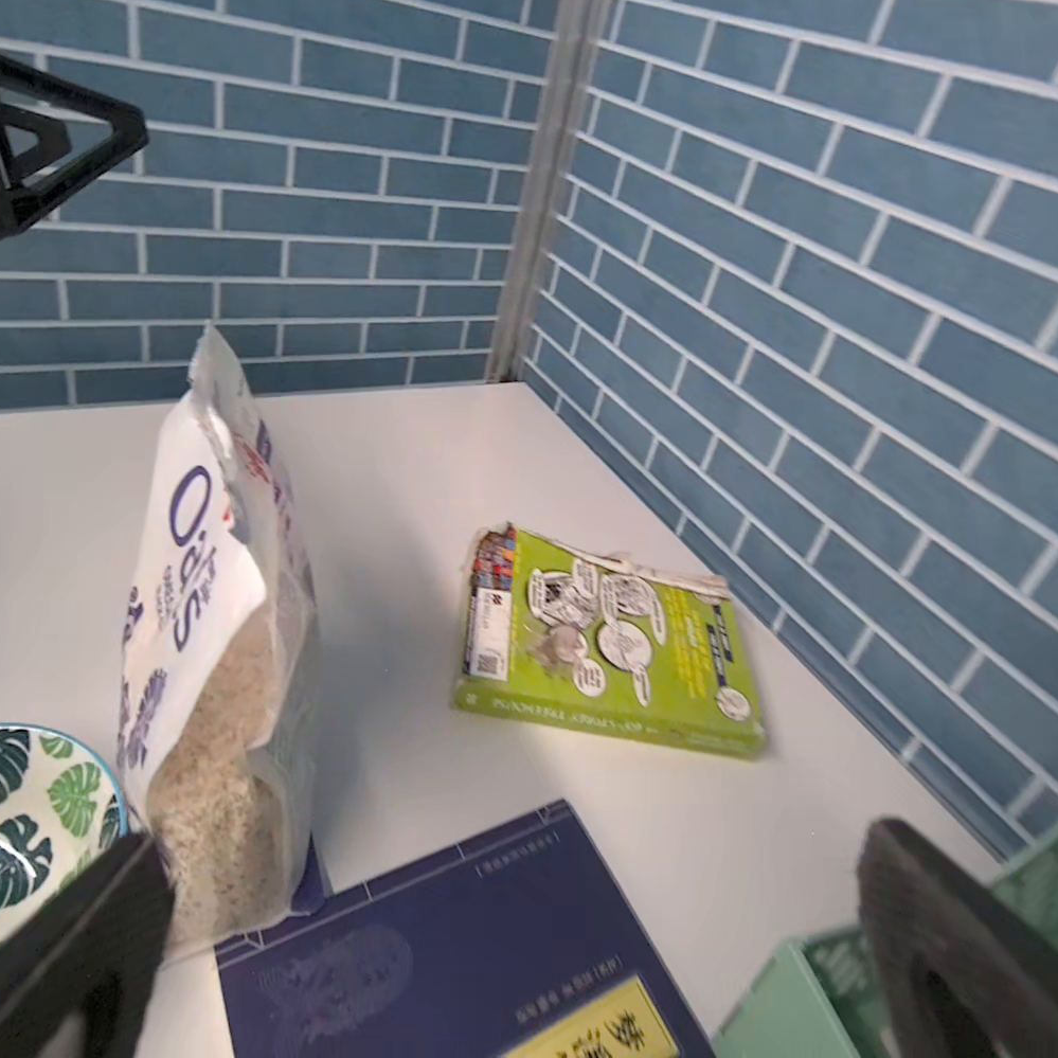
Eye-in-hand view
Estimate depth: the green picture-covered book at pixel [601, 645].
19.0 in.
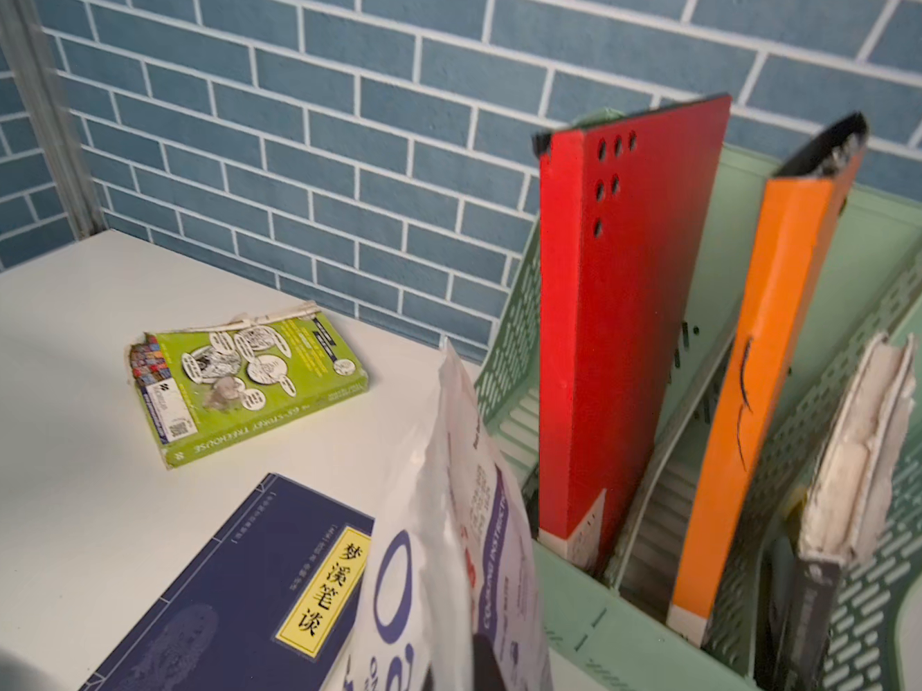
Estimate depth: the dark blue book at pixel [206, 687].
11.6 in.
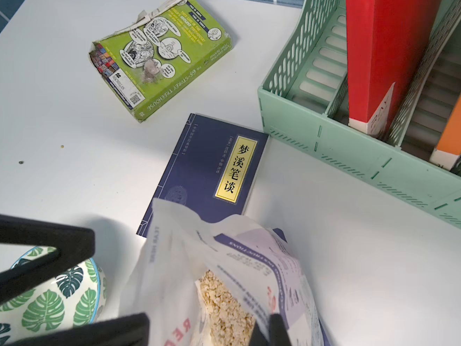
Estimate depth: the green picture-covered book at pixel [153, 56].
15.0 in.
